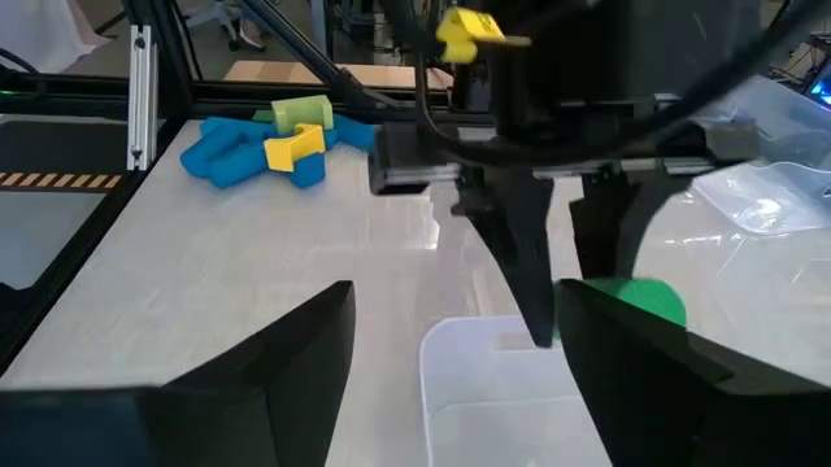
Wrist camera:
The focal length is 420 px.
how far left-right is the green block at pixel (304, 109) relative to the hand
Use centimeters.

left: 13.3 cm

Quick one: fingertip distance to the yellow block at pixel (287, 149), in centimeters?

34.6 cm

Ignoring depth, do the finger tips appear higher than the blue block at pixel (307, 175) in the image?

no

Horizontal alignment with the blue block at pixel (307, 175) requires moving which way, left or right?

left

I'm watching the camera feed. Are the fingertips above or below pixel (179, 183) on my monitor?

below

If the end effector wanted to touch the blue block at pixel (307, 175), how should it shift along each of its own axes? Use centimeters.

left: 11.9 cm; down: 3.8 cm; forward: 31.3 cm

